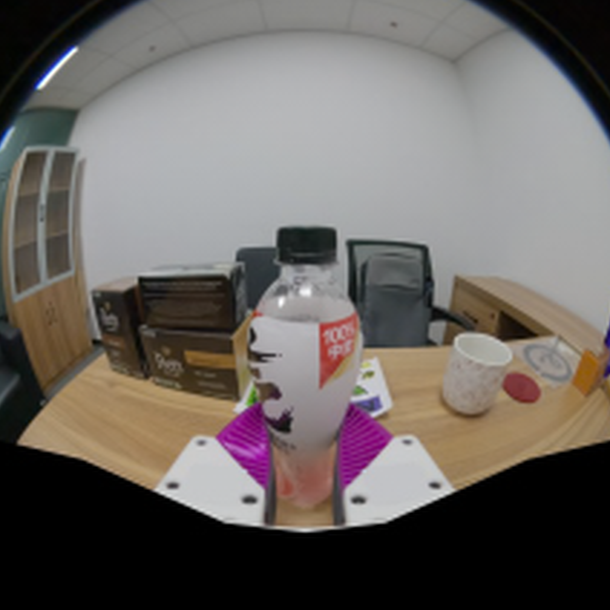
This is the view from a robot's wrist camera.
> Give the depth of point (191, 392) relative to the camera. [centimeters] No need to be exact.
31
> In the actual world, point (481, 214) is how far from point (191, 392) (centimeters)? No need to be exact.
190
> camera to point (292, 392) distance pls
[centimeters] No need to be exact.
9
> Say the depth of point (292, 165). [centimeters] No need to be exact.
132
> Estimate depth: point (473, 479). [centimeters] No need to be exact.
16
> What's the distance to point (381, 467) from the camera position (centimeters)? No need to be exact.
8
> Is point (171, 168) at less than 90 cm from the camera? Reply YES or NO.
NO
> Give me the range from the camera to point (481, 214). [centimeters] No need to be exact.
135
